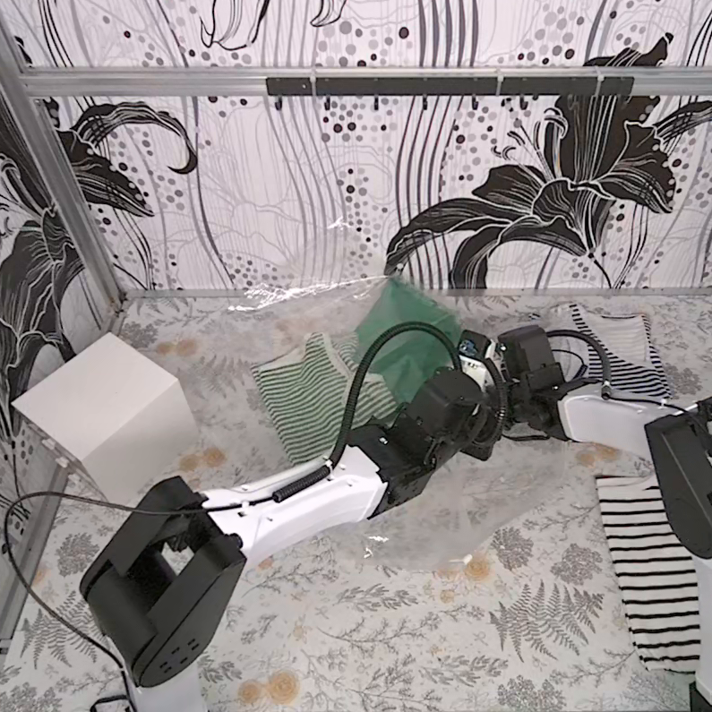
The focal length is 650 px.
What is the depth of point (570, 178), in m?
1.099
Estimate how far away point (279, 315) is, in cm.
120.5
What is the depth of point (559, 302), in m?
1.216
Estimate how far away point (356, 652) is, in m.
0.831
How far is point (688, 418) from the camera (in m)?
0.610
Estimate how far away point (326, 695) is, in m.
0.800
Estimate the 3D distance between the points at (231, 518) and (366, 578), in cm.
44.4
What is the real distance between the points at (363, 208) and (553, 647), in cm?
74.2
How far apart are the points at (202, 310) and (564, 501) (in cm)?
72.1
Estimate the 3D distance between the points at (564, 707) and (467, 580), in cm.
18.7
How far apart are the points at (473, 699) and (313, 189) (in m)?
0.797
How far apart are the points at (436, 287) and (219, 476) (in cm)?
54.4
